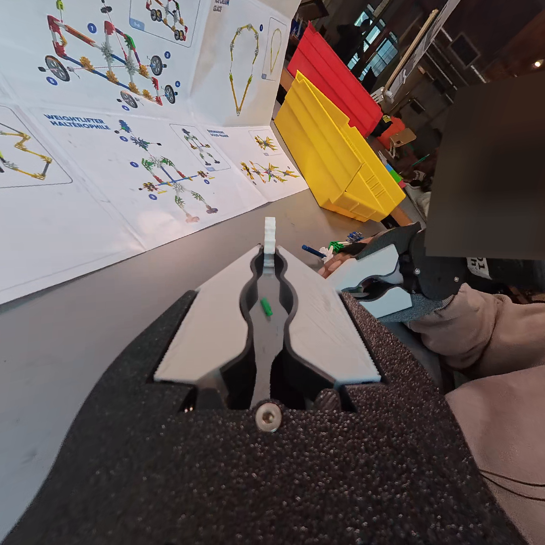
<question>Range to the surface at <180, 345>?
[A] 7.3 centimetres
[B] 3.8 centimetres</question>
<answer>[A]</answer>
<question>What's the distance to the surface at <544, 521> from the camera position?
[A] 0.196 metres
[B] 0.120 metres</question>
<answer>[A]</answer>
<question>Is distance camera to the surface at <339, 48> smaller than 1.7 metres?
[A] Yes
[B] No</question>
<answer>[B]</answer>
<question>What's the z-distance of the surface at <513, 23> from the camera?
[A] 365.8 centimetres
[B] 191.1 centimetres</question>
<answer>[A]</answer>
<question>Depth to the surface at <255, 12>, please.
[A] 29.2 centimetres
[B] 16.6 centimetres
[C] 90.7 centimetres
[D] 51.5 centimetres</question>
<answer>[A]</answer>
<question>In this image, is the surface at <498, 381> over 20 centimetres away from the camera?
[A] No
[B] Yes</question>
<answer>[B]</answer>
